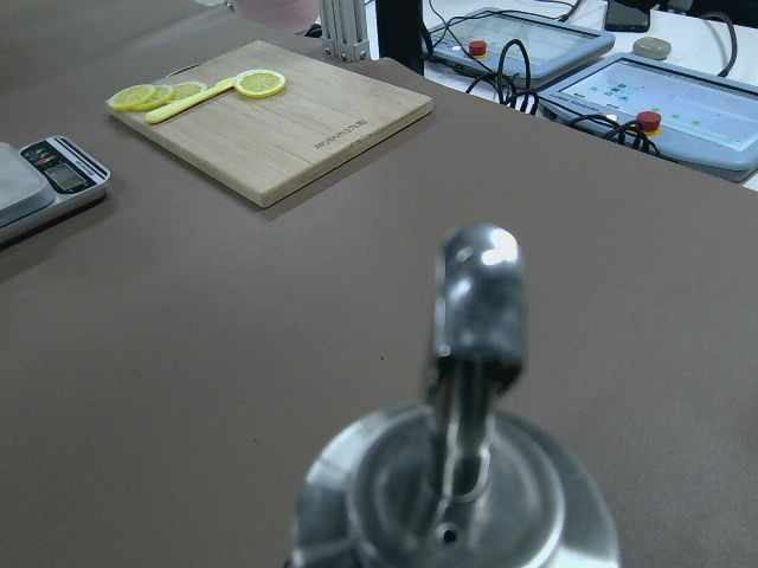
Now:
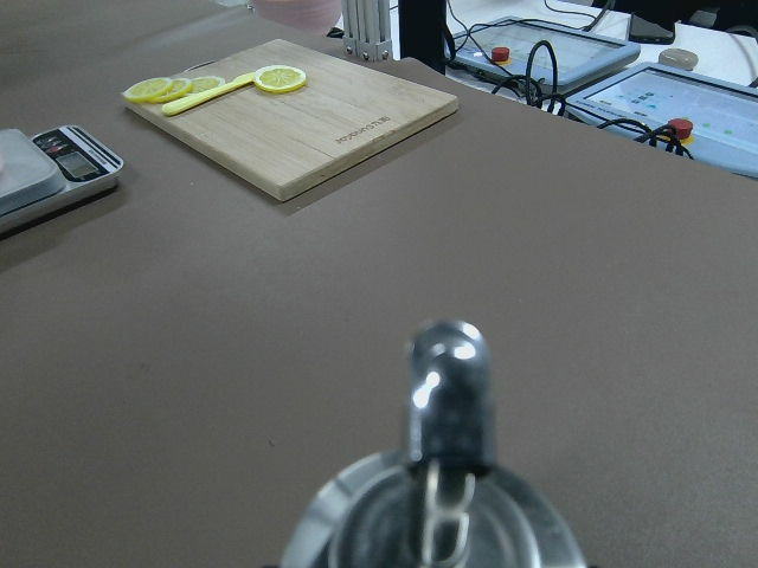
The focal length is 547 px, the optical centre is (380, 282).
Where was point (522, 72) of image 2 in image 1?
[496, 69]
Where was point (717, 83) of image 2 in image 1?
[687, 73]
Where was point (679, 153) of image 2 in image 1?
[645, 147]
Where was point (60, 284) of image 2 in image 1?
[55, 295]
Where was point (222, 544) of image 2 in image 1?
[213, 535]
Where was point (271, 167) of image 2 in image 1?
[253, 174]
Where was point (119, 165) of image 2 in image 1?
[105, 175]
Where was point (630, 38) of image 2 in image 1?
[606, 27]
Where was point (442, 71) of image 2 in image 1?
[419, 69]
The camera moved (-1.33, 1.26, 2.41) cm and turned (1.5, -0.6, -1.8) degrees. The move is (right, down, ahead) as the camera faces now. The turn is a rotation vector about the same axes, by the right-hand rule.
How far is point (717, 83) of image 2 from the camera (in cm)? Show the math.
Match in image 1: (687, 73)
Lens distortion: small
Without the rotation = (687, 73) rotated by (-1.5, 0.6, 1.8) degrees = (698, 98)
Parallax in x = 698 − 717 = -19 px
Pixels from centre = 698 − 380 = 318 px
Depth = (focal length × move right − pixels from centre × move ahead) ÷ parallax = (547 × (-1.33) − 318 × 2.41) ÷ (-19) = (-727.51 − 766.38) ÷ (-19) = -1493.89 ÷ (-19) = 78.6 cm
